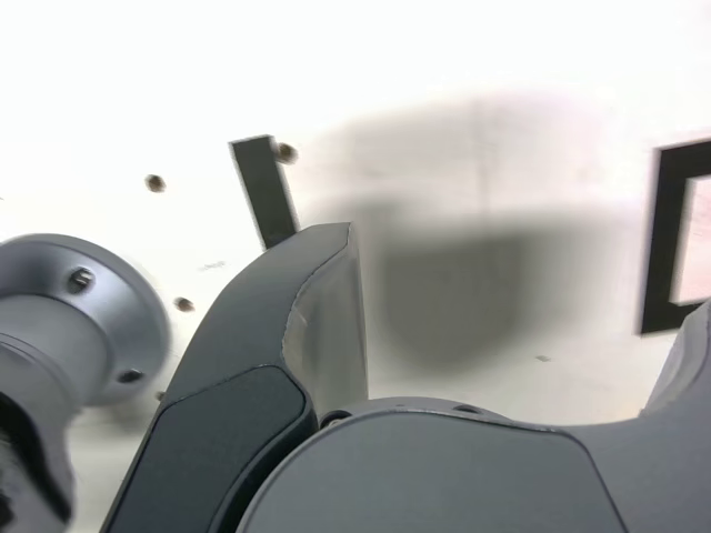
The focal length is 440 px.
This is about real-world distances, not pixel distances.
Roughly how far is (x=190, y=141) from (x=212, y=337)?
142 millimetres

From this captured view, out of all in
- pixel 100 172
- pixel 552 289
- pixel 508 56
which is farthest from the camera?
pixel 552 289

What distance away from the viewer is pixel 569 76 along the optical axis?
18.3cm

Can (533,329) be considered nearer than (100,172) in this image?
No

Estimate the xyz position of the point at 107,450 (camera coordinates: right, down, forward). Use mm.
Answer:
(-162, 121, 284)

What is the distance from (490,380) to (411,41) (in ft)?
0.615

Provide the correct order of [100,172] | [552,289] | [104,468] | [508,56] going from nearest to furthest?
1. [508,56]
2. [100,172]
3. [552,289]
4. [104,468]

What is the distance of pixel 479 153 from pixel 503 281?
7.0cm

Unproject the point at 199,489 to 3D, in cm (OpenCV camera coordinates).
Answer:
(-2.1, 3.0, 5.9)

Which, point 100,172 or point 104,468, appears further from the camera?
point 104,468

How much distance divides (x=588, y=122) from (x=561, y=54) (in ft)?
0.106

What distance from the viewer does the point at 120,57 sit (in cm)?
18.1

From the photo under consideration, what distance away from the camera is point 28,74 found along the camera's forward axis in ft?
0.606

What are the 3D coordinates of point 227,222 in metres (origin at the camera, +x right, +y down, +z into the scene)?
(-0.062, -0.022, 0.213)

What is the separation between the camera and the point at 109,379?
229mm

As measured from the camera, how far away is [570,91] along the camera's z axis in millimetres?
186

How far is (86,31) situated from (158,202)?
0.246 ft

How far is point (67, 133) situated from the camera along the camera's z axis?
0.640 ft

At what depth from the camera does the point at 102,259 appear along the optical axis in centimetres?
21.5

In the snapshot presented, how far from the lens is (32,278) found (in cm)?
20.8

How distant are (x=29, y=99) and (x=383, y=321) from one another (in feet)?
0.644

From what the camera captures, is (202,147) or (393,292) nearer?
(202,147)

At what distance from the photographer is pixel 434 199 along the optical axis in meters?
0.208
